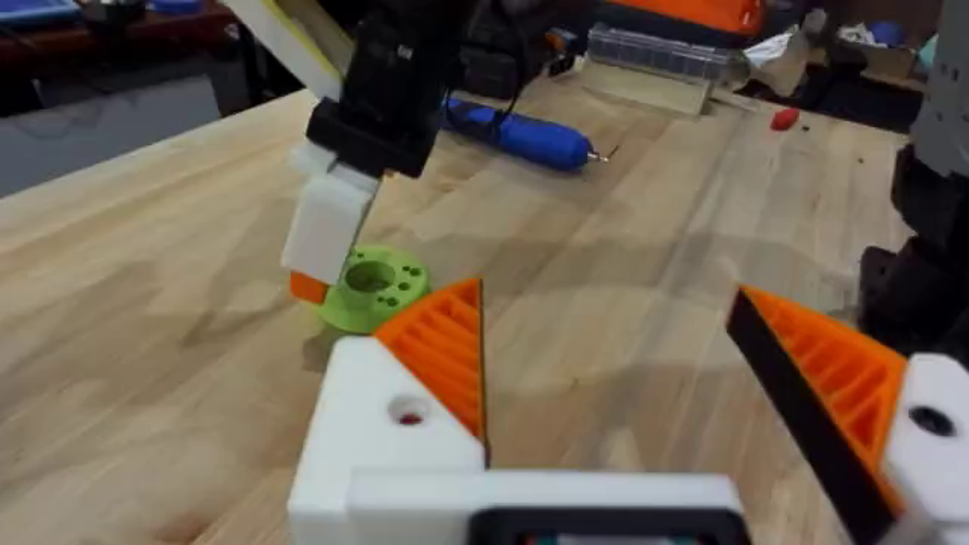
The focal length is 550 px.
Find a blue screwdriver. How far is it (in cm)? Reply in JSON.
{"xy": [547, 143], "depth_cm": 60.8}
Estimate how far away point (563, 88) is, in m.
0.850
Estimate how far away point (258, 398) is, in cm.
34.9
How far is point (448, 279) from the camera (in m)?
0.458
